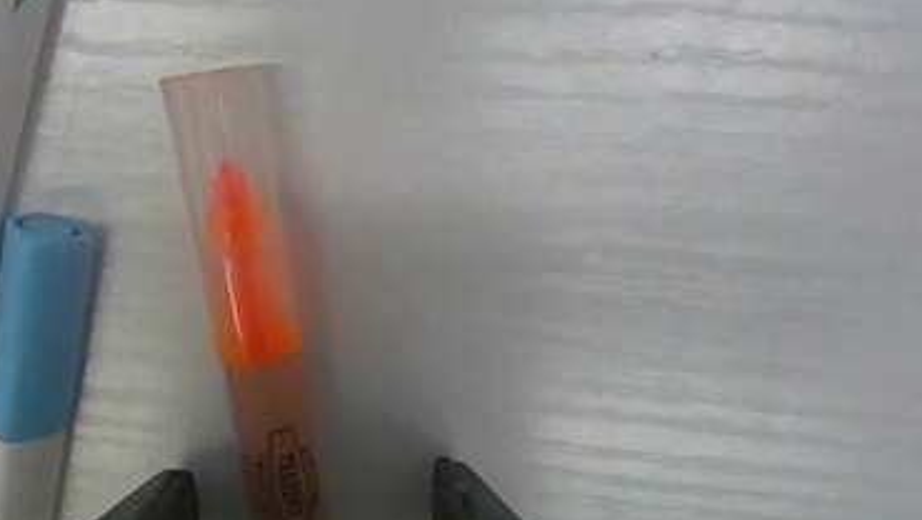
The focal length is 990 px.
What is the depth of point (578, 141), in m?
0.131
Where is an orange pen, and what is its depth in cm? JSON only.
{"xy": [223, 113], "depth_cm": 12.6}
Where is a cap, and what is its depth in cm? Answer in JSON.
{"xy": [51, 253], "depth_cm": 13.3}
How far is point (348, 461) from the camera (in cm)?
14.7
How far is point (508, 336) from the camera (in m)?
0.140
